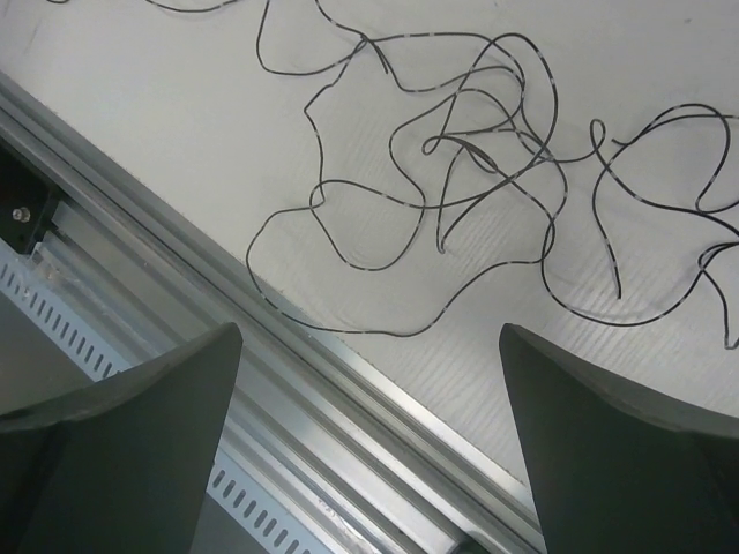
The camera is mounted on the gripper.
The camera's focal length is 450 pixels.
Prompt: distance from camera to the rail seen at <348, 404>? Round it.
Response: About 31 cm.

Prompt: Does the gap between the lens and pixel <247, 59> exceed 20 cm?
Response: Yes

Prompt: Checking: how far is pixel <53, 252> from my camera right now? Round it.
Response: 38 cm or so.

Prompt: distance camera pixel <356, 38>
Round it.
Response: 29 cm or so.

